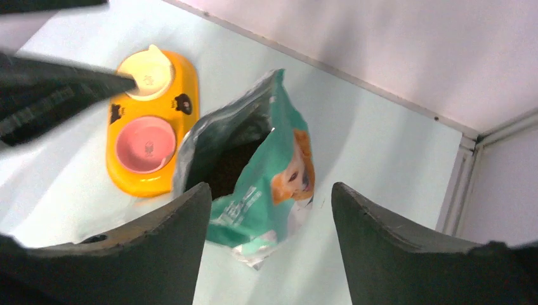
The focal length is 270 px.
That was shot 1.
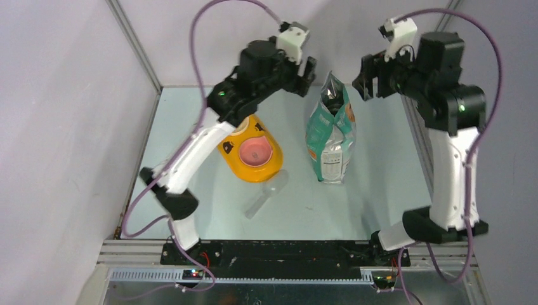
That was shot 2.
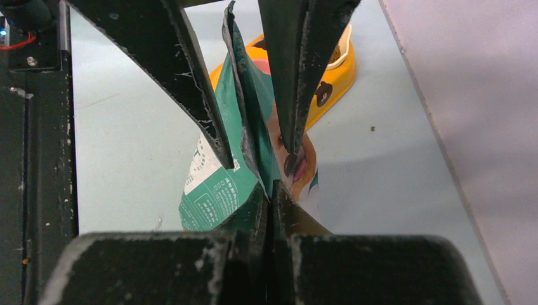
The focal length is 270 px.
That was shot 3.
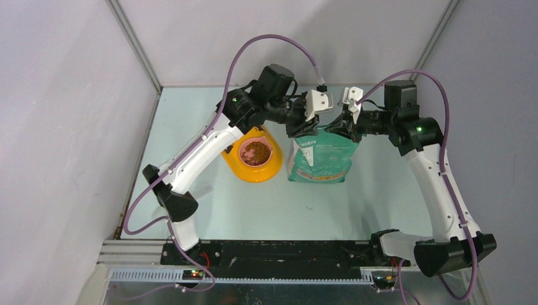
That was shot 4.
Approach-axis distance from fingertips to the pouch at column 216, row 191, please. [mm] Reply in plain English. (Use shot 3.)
Around 33 mm forward.
